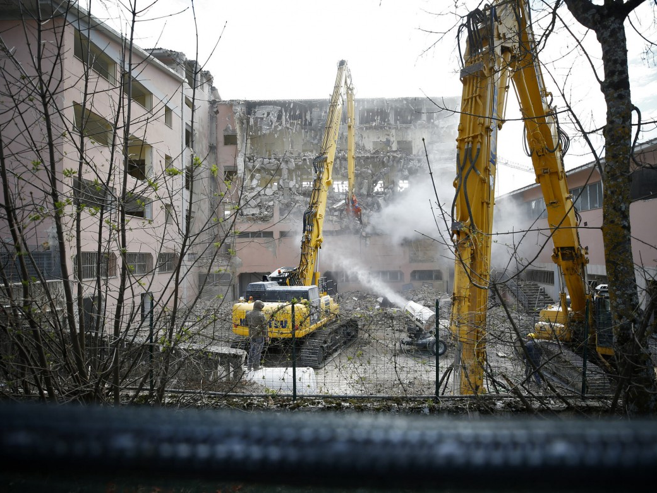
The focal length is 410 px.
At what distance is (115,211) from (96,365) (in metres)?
1.51

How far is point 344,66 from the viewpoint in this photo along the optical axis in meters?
16.9

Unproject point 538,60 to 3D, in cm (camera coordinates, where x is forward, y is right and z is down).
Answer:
(443, 227, -201)

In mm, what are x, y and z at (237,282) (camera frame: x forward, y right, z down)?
(31593, -6859, 2698)

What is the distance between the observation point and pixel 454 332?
5.87 metres

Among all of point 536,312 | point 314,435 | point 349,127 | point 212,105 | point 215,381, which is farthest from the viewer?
point 212,105

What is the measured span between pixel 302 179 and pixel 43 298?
32754 mm

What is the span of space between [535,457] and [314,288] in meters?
12.5

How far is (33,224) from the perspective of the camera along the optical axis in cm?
611

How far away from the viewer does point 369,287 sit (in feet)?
101

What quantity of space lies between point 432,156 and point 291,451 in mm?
37250

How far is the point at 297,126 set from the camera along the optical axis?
121 ft

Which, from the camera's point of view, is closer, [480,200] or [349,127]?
[480,200]

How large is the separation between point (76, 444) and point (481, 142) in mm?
6522

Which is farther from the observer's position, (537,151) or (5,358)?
(537,151)

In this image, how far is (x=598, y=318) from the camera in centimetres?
728

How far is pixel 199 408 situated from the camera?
16.3 ft

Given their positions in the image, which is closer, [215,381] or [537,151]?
[215,381]

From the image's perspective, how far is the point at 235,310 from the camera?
1203 cm

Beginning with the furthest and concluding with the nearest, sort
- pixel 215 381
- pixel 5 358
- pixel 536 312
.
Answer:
pixel 536 312, pixel 215 381, pixel 5 358

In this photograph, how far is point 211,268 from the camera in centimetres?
454

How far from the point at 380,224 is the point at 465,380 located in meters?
26.7

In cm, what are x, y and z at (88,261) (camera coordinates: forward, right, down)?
(1297, -741, 47)
